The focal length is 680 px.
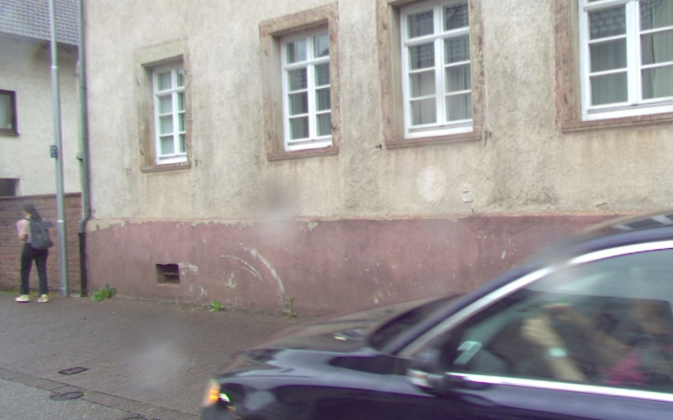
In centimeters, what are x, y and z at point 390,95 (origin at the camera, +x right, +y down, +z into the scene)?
(60, -123, 752)

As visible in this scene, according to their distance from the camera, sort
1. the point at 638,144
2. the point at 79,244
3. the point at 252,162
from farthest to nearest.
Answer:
the point at 79,244 > the point at 252,162 > the point at 638,144

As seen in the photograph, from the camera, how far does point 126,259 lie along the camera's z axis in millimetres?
11122

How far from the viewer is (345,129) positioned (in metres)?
8.02

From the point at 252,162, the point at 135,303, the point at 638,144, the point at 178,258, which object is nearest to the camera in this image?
the point at 638,144

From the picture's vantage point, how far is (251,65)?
9.08 meters

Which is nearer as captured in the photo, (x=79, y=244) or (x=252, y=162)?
(x=252, y=162)

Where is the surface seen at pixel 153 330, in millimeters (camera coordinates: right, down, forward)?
(-2138, 1407, 8590)

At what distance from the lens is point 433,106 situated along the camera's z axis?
790cm

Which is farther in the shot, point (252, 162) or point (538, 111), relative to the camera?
point (252, 162)

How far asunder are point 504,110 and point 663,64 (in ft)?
5.02

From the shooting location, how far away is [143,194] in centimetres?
1089

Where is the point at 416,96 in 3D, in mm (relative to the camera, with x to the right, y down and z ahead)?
(938, -1279, 7832)

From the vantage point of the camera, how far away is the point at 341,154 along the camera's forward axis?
806 cm

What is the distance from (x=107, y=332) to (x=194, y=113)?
3105mm

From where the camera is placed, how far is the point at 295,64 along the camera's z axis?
28.7 ft

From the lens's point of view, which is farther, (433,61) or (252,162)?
(252,162)

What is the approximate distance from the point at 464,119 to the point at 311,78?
2.08 m

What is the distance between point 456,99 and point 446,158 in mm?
945

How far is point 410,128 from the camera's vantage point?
299 inches

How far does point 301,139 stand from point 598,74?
4117 millimetres

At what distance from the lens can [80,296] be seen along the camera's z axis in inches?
470

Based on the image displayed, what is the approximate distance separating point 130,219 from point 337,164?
4.53 m
